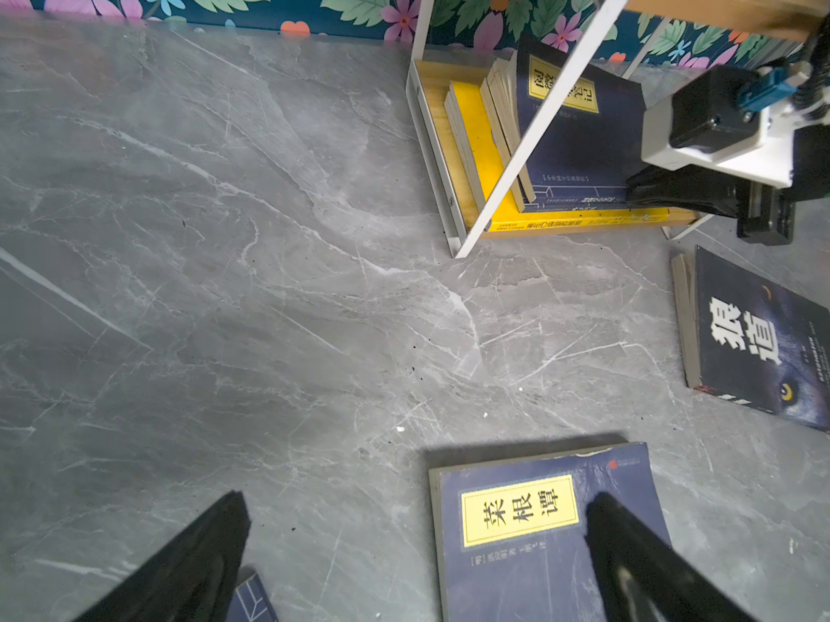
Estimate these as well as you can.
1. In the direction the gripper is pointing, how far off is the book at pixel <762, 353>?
24.6 cm
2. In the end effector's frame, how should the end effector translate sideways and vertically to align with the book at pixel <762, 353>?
35.8 cm right, then 11.2 cm down
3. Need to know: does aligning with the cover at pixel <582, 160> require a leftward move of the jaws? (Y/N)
N
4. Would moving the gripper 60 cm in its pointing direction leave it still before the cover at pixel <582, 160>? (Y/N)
N
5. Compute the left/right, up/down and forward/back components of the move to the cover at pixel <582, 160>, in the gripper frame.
13.4 cm right, then 6.3 cm up, then 25.2 cm forward
